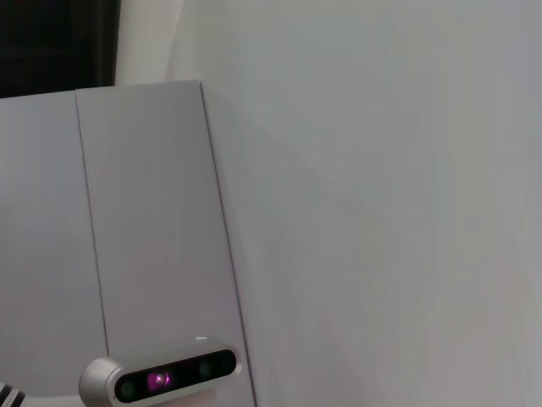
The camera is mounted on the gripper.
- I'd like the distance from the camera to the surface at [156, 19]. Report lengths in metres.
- It's roughly 1.278 metres from the lens.
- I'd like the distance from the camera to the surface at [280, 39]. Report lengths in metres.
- It's roughly 0.660 metres from the lens.
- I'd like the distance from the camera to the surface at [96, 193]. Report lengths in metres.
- It's roughly 0.886 metres from the lens.
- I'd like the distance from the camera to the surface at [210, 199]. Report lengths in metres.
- It's roughly 0.948 metres from the lens.
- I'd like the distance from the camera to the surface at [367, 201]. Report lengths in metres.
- It's roughly 0.524 metres from the lens.
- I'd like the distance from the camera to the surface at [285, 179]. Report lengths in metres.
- It's roughly 0.701 metres from the lens.
